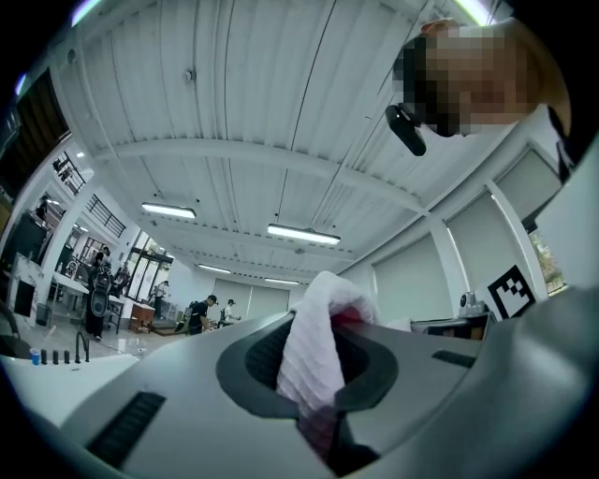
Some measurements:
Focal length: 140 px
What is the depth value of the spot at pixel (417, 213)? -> About 1.82 metres from the camera.
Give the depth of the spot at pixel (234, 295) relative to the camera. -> Approximately 4.18 metres.
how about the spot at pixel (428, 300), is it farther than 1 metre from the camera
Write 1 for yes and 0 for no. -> 1
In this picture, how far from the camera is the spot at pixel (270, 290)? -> That's 4.51 metres.
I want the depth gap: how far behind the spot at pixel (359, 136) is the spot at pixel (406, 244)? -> Roughly 1.14 metres.
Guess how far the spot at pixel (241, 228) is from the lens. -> It's about 2.78 metres away.
